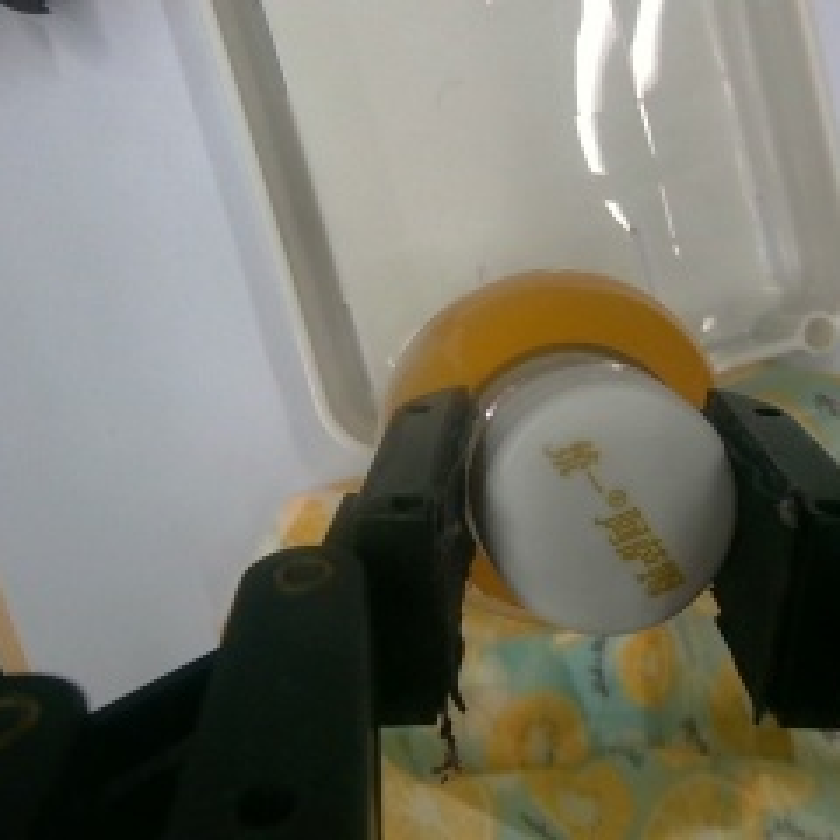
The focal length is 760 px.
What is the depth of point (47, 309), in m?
0.281
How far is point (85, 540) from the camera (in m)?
0.293
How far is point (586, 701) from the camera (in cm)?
32.4
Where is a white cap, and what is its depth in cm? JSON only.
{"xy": [600, 474], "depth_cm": 8.8}
